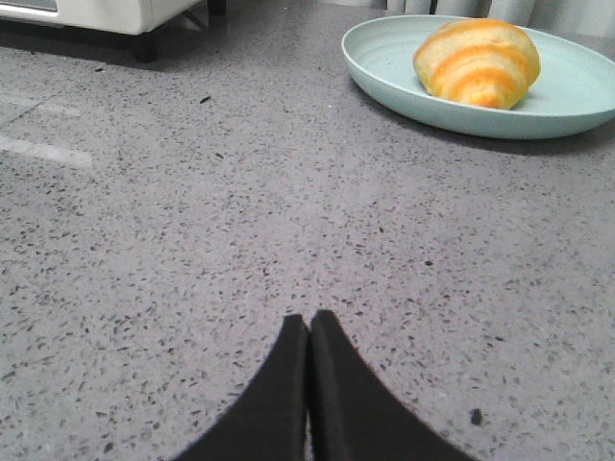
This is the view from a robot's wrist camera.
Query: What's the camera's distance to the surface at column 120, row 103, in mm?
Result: 300 millimetres
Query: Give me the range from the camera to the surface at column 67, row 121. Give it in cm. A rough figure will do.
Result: 28 centimetres
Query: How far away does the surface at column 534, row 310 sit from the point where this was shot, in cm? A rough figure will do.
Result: 18 centimetres
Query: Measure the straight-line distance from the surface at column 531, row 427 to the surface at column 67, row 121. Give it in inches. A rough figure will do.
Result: 11 inches
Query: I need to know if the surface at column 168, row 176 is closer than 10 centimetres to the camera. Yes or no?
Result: No
